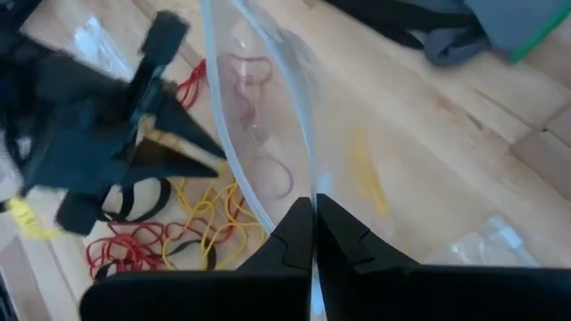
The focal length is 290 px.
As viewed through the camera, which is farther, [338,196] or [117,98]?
[338,196]

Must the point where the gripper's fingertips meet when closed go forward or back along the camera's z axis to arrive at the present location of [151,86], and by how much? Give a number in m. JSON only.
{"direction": "forward", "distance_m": 0.099}

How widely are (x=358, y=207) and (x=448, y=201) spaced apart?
0.073m

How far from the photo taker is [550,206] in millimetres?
214

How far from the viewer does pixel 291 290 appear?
0.112ft

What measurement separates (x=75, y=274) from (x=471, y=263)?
42.5cm

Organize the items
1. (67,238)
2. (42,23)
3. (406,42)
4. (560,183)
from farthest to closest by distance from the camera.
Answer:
(42,23), (67,238), (406,42), (560,183)

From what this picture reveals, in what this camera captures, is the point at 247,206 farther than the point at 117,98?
Yes

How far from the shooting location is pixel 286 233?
0.239ft

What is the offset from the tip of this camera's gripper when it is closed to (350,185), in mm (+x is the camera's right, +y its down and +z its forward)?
(50, 4, 155)

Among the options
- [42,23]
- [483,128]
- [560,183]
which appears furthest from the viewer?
[42,23]

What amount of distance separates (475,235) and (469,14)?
0.180m

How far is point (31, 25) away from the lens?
0.469 metres

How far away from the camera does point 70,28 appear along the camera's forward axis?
434mm

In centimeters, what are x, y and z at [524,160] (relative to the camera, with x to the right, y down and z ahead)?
(18.5, 0.0, 22.0)

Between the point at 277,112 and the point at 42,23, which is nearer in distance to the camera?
the point at 277,112

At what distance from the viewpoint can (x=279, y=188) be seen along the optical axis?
0.283 m

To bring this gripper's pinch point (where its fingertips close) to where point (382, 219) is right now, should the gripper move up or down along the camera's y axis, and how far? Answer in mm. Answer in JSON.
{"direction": "down", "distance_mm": 33}

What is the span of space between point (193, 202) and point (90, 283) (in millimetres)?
168

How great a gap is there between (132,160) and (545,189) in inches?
12.34

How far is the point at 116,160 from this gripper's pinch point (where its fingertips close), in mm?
159

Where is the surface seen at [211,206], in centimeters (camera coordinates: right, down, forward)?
(-7.5, 4.8, 30.7)

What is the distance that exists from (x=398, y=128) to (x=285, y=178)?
11.4cm

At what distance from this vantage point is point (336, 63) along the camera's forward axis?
28.8cm

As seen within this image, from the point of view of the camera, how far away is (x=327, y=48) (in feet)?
0.964

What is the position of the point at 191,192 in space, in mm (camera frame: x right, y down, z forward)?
(-100, 35, 318)

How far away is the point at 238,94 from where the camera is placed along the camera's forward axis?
0.316m
